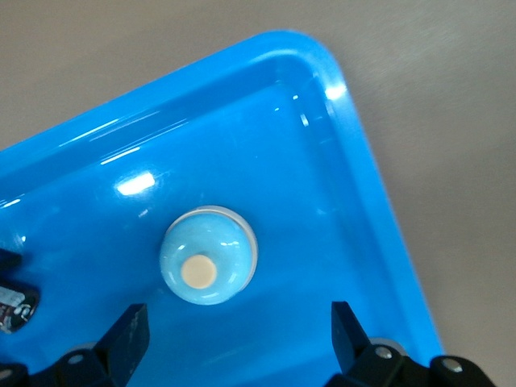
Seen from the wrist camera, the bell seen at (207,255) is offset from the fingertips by 20 mm left.
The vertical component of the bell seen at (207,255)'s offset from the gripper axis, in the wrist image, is 22 mm up.
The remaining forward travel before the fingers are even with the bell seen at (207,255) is 22 mm.
